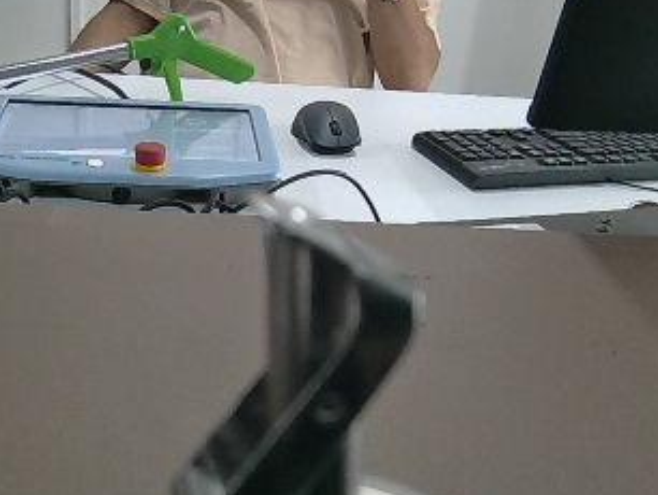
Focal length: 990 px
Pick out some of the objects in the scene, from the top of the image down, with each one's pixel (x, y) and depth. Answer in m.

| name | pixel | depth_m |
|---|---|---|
| green reacher grabber | [173, 41] | 1.086 |
| black computer mouse | [323, 128] | 1.090 |

